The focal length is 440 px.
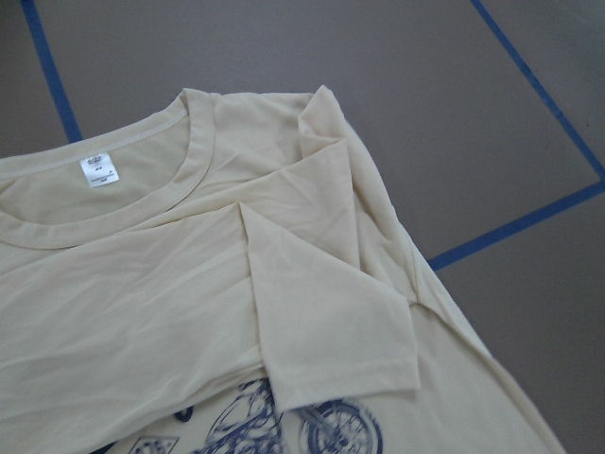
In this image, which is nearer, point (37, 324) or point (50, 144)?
point (37, 324)

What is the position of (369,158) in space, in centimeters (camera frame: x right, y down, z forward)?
(5.3, -5.7, 35.3)

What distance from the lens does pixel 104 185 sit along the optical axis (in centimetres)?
31.8

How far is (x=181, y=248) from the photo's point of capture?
30.9cm

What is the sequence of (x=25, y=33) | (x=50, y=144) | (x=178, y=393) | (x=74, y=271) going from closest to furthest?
1. (x=178, y=393)
2. (x=74, y=271)
3. (x=50, y=144)
4. (x=25, y=33)

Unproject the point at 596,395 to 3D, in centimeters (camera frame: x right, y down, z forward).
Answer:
(21.0, 11.9, 31.2)

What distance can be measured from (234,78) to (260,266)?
0.541 feet

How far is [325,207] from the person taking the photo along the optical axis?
33.4 centimetres

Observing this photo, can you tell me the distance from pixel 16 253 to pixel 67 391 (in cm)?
9.8

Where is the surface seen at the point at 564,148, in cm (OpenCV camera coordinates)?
(23.2, -7.1, 38.8)

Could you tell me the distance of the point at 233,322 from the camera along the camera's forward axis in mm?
295

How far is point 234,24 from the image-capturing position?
0.39 metres

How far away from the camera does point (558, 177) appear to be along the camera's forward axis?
37.6 centimetres

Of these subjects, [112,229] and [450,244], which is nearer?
[112,229]

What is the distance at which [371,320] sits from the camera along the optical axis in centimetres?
30.5

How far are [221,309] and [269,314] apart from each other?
3.3 cm

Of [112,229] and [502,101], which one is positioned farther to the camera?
[502,101]

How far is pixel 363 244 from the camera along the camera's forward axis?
0.33 metres

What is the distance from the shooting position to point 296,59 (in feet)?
1.26

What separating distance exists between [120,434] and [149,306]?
7.7 cm

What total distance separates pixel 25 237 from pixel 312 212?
0.651 feet

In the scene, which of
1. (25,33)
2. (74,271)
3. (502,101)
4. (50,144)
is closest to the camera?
(74,271)

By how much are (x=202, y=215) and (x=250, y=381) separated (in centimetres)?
12.1
